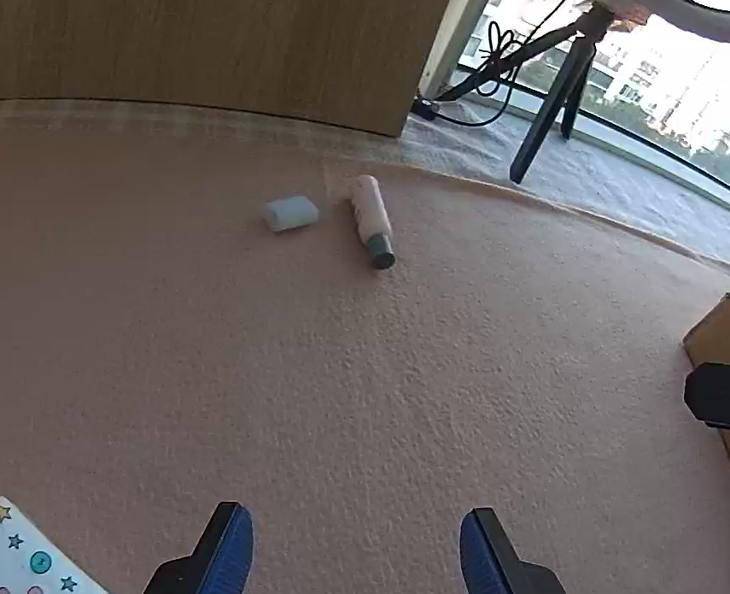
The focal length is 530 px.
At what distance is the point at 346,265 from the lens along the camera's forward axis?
0.295 meters

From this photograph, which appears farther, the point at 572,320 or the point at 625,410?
the point at 572,320

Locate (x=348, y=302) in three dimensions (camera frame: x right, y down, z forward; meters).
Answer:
(-0.008, 0.003, 0.277)

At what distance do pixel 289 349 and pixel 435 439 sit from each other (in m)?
0.079

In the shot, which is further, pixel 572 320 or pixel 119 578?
pixel 572 320

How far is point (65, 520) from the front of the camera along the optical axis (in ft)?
0.524

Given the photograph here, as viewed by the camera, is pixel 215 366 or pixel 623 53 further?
pixel 623 53

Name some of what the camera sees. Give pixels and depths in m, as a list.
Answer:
- pink carpet [354, 393]: 0.240 m
- tissue pack [13, 585]: 0.117 m

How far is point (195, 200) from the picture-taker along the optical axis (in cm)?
29.5

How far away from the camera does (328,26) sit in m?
0.351

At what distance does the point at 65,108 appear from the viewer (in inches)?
12.80

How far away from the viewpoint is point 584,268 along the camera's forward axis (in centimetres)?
38.2

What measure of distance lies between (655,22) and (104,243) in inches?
25.16

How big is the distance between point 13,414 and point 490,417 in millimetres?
221

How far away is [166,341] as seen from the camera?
226mm

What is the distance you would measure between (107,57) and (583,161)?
477 millimetres

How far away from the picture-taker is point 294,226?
0.981 ft

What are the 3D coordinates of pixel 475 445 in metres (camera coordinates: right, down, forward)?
(0.053, 0.069, 0.241)
